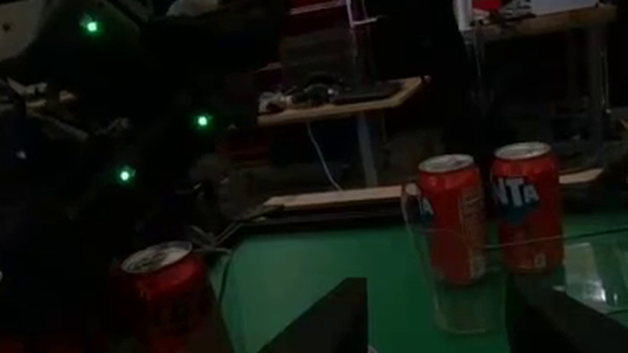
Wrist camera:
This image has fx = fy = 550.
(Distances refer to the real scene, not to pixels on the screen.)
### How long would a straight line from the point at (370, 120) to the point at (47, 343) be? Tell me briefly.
Looks like 2.4 m.

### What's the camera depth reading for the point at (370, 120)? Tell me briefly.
Somewhere near 2.8 m.

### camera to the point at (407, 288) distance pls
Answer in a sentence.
I'd estimate 0.6 m.

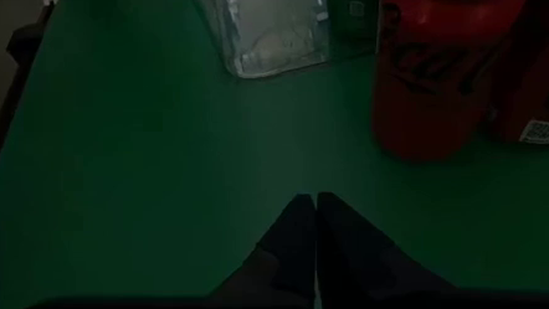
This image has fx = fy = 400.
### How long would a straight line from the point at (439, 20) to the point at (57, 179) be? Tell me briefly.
Looks like 0.3 m.

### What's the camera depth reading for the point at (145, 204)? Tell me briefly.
Somewhere near 0.3 m.

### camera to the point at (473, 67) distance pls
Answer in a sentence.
I'd estimate 0.2 m.

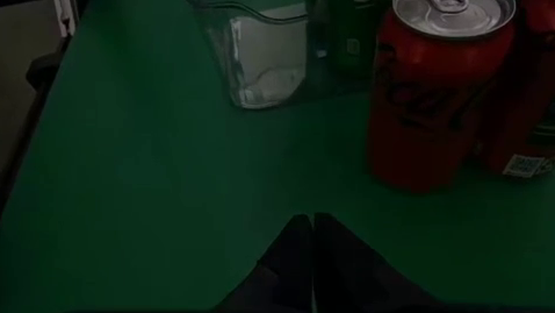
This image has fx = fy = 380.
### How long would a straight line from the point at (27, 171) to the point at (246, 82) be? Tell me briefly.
Looks like 0.2 m.

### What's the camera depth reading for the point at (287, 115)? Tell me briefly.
Somewhere near 0.3 m.

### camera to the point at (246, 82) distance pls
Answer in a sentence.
I'd estimate 0.4 m.

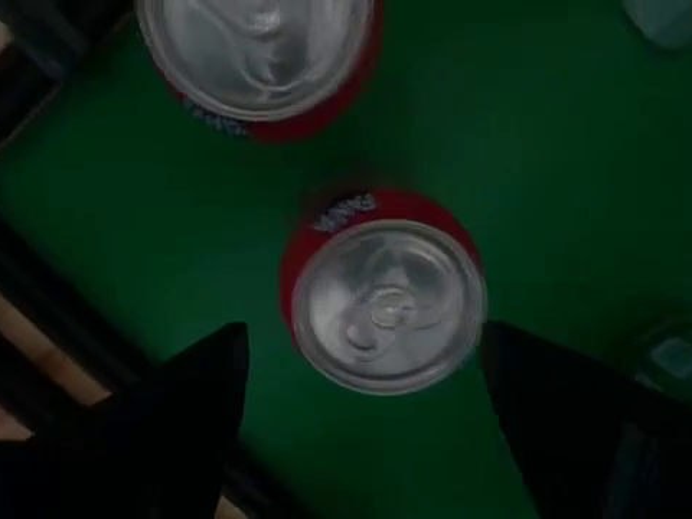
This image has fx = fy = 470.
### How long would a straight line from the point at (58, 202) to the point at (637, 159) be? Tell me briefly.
Looks like 0.3 m.

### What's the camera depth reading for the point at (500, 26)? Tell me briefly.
Somewhere near 0.2 m.

